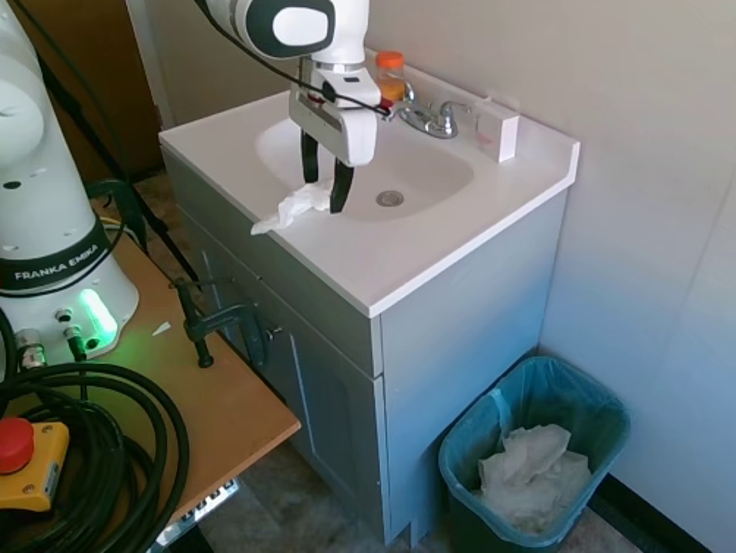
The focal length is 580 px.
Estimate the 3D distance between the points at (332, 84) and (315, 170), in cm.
20.1
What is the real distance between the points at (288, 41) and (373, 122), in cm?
14.9
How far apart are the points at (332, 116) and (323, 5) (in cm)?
15.5
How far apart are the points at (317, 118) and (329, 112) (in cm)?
3.4
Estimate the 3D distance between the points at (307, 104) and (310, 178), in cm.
12.1
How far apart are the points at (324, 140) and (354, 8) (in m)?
0.186
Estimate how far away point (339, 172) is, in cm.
81.2
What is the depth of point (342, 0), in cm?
72.4
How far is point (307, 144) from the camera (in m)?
0.878
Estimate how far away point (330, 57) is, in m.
0.753
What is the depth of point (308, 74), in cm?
76.8
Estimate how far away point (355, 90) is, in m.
0.747
